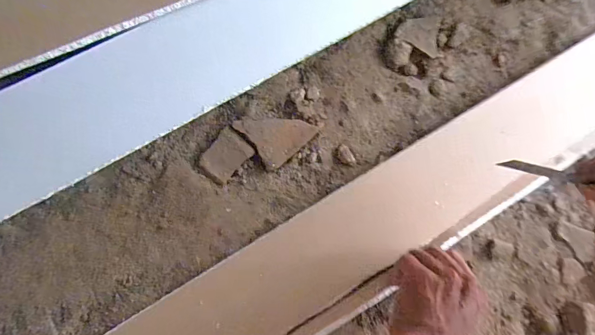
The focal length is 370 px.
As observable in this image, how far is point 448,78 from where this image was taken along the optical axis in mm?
451

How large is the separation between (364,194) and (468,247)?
0.158 meters

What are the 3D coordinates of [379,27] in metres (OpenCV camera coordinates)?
(0.098, -0.167, 0.439)

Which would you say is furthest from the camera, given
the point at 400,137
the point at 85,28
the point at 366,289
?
the point at 400,137

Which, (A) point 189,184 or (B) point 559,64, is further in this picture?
(B) point 559,64

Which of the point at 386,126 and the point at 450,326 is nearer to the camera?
the point at 450,326

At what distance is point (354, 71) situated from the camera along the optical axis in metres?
0.436

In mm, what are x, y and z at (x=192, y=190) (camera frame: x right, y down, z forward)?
(-113, 24, 396)

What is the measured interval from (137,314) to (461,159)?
0.386 meters

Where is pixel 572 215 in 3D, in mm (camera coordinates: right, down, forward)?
(349, 61, 468)

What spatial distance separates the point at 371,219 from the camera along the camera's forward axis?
0.404m

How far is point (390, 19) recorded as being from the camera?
1.452 ft

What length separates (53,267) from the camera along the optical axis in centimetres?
36.6

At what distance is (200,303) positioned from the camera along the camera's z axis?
14.90 inches

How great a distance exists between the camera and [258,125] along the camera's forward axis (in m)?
0.407

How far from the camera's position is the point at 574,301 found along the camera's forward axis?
468mm

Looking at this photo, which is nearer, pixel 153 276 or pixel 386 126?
pixel 153 276

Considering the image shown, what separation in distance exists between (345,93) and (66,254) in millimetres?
342

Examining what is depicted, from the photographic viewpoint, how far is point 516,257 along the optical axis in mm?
462

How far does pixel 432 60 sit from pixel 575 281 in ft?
1.103

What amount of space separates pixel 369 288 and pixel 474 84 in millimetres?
278

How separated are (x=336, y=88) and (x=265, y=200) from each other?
155mm

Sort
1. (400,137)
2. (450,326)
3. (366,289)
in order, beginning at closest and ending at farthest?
(450,326) < (366,289) < (400,137)
